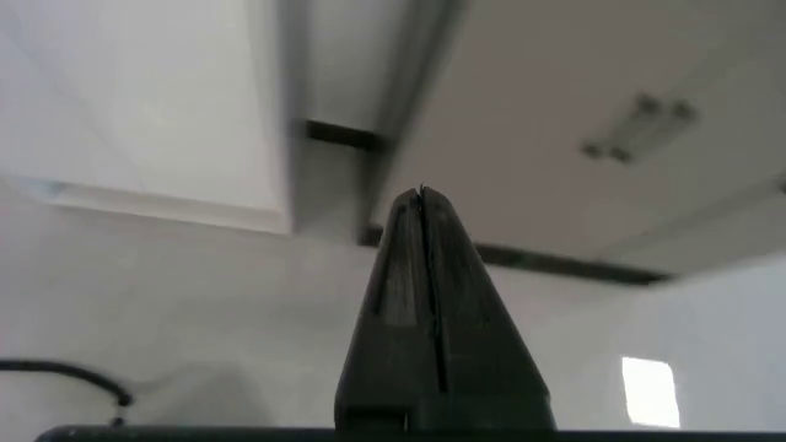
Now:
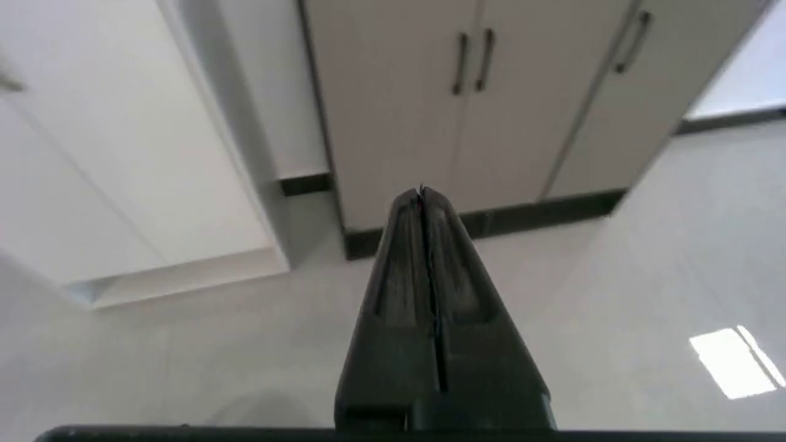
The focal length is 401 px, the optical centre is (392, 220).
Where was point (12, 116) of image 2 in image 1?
out of view
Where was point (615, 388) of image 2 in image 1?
out of view
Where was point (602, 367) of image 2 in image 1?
out of view
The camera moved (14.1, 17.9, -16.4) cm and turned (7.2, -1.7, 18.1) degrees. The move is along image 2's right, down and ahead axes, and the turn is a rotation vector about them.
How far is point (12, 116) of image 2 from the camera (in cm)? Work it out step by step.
Match in image 1: out of view, so can't triangulate
Estimated depth: about 63.6 cm
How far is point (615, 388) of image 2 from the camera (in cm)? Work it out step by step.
Match in image 1: out of view, so can't triangulate
Estimated depth: about 100.3 cm
